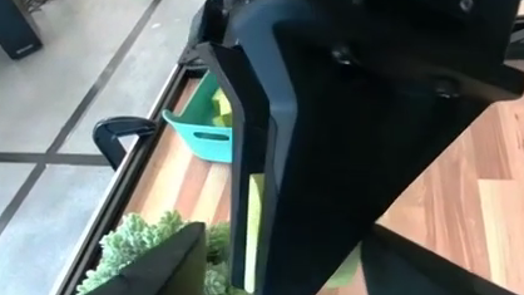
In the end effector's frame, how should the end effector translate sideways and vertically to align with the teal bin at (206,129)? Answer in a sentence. It's 2.5 inches to the left and 2.3 inches down in the gripper's frame.
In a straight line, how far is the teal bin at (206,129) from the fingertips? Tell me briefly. 14.7 inches from the fingertips.
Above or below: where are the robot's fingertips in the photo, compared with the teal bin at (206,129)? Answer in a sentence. In the photo, the robot's fingertips are below the teal bin at (206,129).
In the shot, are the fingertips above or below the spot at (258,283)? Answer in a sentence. In the shot, the fingertips are above the spot at (258,283).
